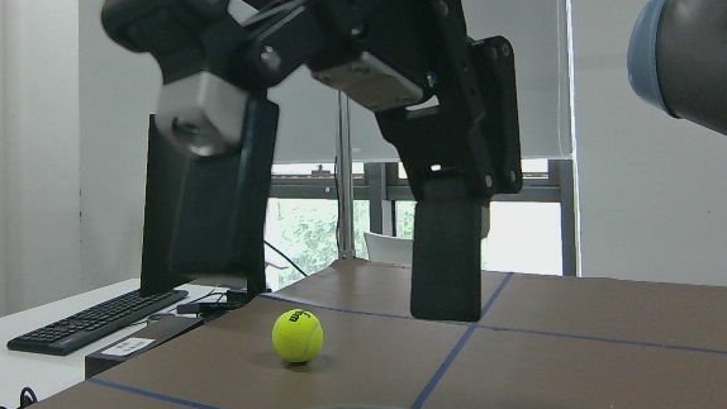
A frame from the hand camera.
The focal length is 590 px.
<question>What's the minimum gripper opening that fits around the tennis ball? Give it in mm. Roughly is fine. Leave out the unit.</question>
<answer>65</answer>
